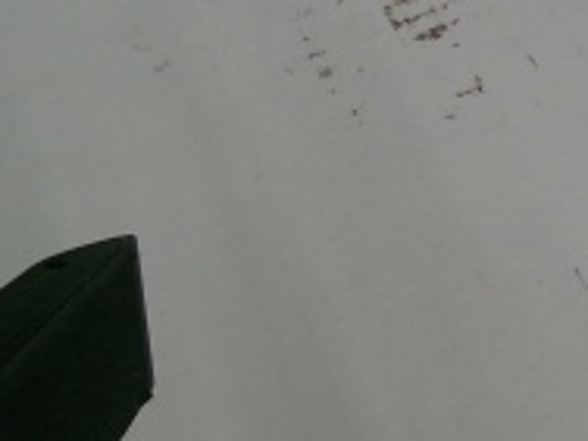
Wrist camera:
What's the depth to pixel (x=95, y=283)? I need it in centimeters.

Approx. 8.4 cm.

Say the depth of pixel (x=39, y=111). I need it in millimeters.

Approx. 288 mm.

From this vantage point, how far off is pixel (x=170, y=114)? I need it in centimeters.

Approx. 28.7 cm.

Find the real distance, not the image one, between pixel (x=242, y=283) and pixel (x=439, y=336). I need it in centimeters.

Approx. 7.6 cm.

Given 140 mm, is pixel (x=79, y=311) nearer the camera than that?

Yes.

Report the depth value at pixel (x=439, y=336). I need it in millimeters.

Approx. 252 mm.

